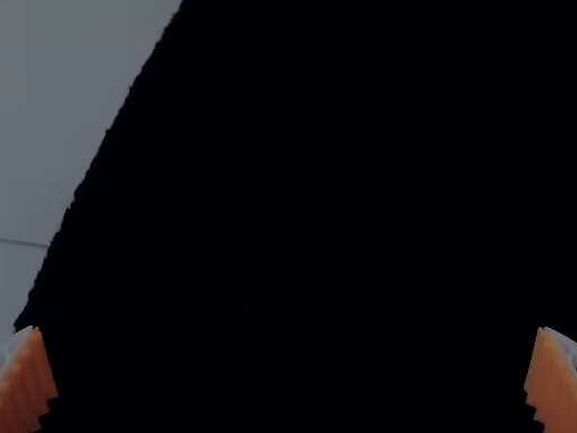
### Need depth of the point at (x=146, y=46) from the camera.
393 mm

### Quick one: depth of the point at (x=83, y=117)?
356 mm

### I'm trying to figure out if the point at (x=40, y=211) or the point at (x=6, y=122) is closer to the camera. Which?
the point at (x=40, y=211)

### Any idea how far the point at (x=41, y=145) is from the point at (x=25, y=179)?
26 mm

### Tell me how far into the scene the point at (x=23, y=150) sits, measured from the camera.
344 mm

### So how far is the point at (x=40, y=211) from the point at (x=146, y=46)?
141 mm

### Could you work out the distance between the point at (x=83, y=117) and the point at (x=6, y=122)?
58 mm

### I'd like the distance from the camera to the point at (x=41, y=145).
344 mm

